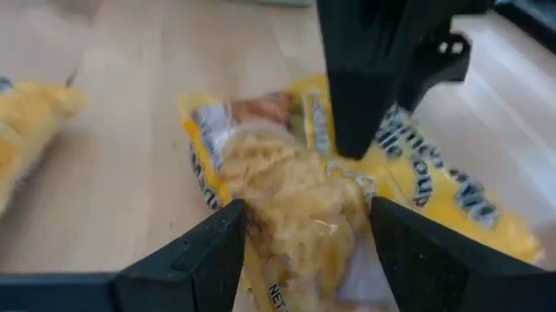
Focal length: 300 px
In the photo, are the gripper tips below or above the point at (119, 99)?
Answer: below
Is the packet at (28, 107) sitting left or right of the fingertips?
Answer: left
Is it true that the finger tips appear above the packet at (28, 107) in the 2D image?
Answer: no
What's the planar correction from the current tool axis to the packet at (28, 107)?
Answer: left by 11.8 cm / up by 3.5 cm
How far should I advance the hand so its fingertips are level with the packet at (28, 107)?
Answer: 3.2 cm
